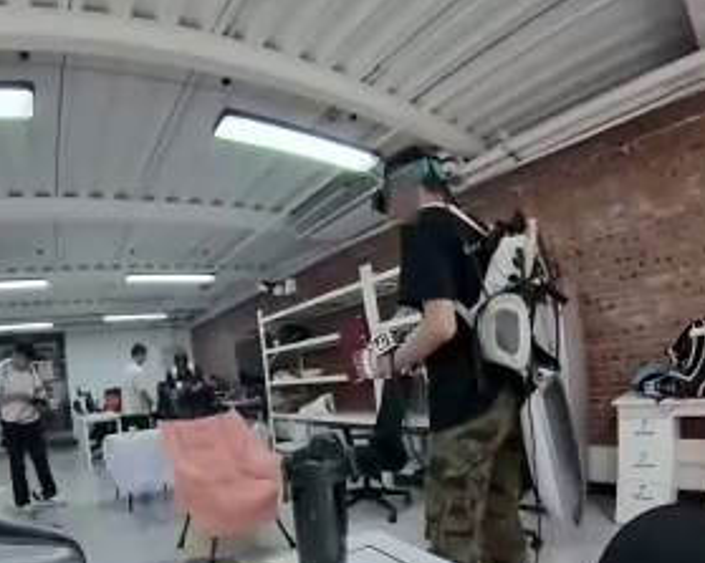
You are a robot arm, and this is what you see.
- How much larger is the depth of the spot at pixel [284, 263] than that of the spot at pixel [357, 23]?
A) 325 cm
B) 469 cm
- A
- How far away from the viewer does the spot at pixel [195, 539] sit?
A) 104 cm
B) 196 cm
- B
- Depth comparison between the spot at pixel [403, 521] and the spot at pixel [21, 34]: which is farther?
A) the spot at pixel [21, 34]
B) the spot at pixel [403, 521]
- B
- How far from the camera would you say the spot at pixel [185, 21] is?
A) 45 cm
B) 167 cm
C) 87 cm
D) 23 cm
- B
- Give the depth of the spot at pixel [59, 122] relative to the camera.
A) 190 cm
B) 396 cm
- A
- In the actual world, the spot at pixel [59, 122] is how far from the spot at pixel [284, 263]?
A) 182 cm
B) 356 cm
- B
